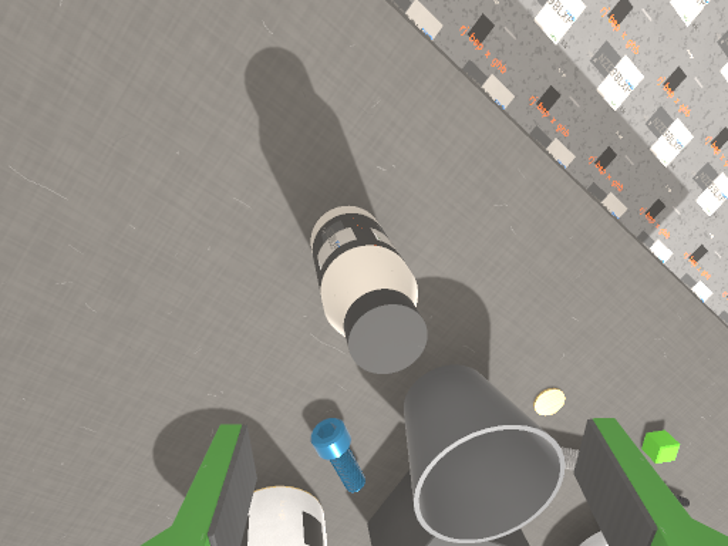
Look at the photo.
estimated depth of the coin seen at (549, 401): 347 millimeters
the bottle seen at (367, 290) distance from viewpoint: 177 millimeters
farther target (the cube seen at (660, 447), the cup seen at (481, 468)): The cube
the point at (23, 23) distance to camera: 202 millimeters
distance the cube seen at (660, 447) to the coin seen at (549, 401): 109 millimeters
viewer distance to the point at (290, 435): 319 millimeters
